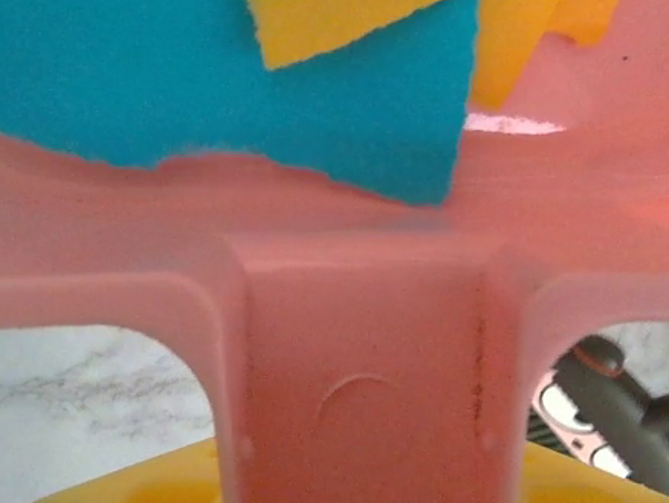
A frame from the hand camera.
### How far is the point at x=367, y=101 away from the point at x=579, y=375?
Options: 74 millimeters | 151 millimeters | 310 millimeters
310 millimeters

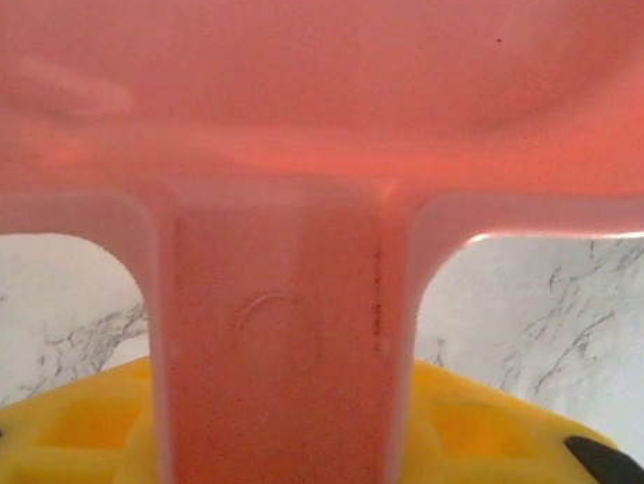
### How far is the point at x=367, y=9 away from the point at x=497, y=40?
21 millimeters

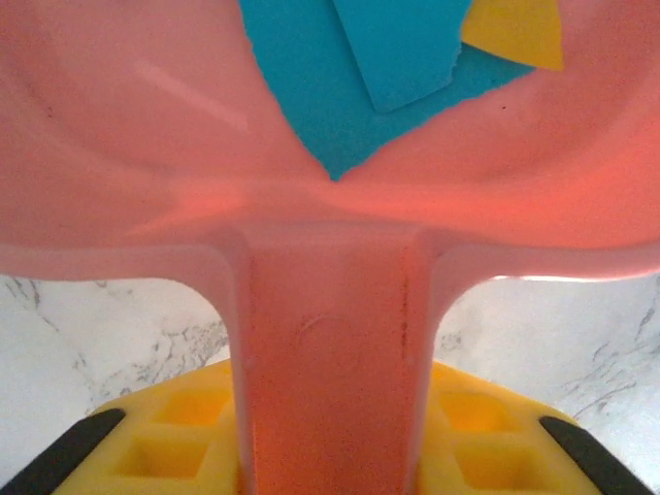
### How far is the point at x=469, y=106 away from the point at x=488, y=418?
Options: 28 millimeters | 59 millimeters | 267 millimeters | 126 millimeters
59 millimeters

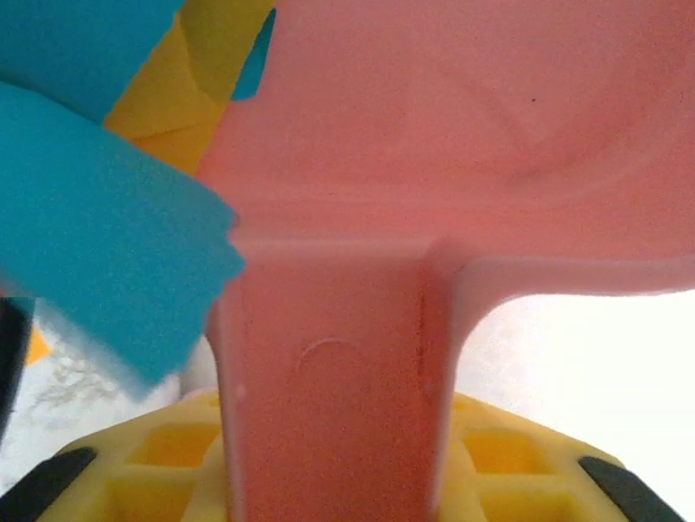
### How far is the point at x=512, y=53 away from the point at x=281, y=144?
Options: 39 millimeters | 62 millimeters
39 millimeters

